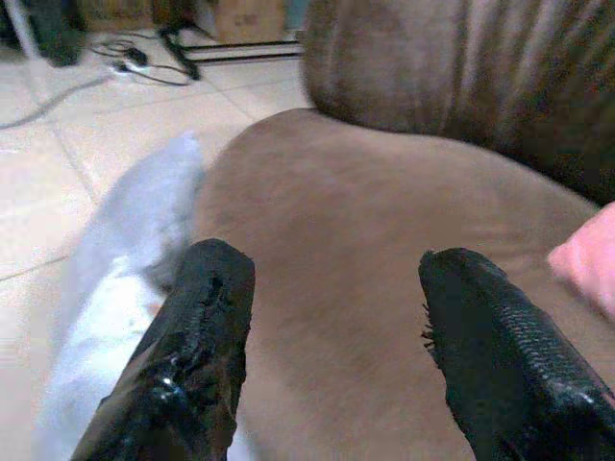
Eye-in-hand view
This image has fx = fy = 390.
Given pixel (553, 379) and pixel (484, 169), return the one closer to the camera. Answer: Pixel (553, 379).
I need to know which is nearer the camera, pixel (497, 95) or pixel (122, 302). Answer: Pixel (122, 302).
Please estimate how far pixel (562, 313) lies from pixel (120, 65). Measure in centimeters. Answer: 147.9cm.
